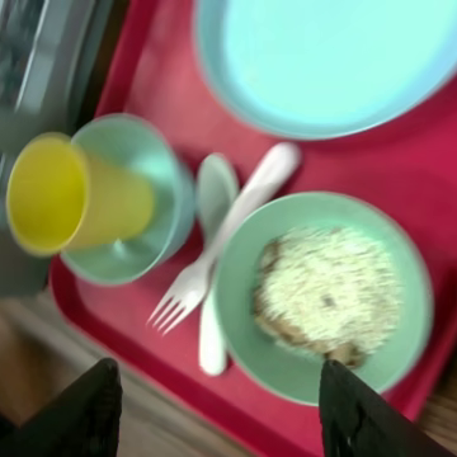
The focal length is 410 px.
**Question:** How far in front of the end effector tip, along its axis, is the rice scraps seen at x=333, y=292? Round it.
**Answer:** approximately 14 centimetres

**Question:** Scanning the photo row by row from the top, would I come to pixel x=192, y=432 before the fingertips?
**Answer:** no

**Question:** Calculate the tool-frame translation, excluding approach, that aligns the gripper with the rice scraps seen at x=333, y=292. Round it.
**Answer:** 7 centimetres right, 7 centimetres down

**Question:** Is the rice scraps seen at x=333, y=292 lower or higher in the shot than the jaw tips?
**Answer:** higher

